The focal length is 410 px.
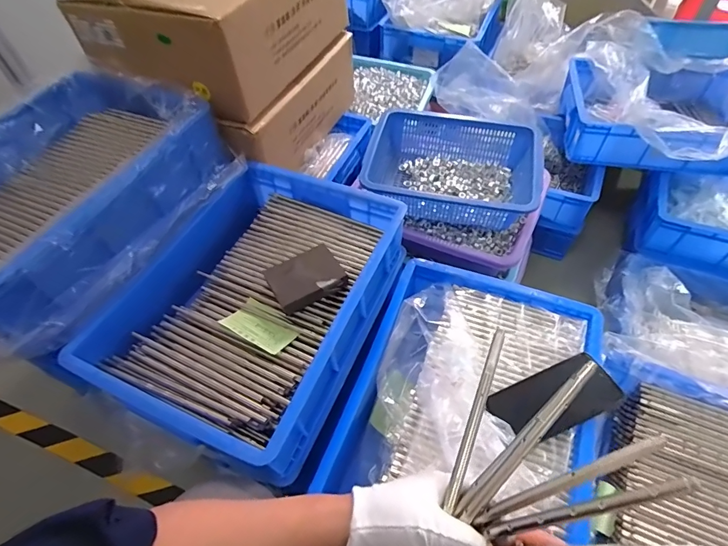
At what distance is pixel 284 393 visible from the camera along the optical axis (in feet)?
1.597

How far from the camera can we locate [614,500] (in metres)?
0.258

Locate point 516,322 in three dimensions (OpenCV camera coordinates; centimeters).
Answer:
(23.1, 7.5, 61.5)

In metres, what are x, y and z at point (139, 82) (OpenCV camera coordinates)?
(-0.348, -0.296, 0.631)

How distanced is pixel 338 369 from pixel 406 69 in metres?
0.952

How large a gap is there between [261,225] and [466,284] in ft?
1.125

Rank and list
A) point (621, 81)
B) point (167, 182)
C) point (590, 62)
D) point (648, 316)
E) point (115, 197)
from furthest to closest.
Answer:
point (590, 62) → point (621, 81) → point (648, 316) → point (167, 182) → point (115, 197)

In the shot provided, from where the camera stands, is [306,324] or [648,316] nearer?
[306,324]

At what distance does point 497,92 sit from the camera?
1.054 meters

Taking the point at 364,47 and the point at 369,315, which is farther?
the point at 364,47

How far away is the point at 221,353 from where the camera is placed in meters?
0.514

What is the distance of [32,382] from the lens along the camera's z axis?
3.062 ft

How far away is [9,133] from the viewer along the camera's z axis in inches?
22.62

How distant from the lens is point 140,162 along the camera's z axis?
0.512 metres

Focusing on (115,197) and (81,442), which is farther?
(81,442)

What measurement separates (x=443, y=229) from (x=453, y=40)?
28.03 inches

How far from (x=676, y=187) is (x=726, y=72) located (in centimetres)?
28.6

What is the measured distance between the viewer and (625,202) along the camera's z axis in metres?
1.241

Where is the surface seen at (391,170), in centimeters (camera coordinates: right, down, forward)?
(5.8, -21.2, 84.3)

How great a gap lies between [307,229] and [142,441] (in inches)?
14.58

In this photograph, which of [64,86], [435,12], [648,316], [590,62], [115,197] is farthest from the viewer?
[435,12]

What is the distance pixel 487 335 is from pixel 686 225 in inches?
22.86

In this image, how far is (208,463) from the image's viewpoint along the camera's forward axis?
20.61 inches
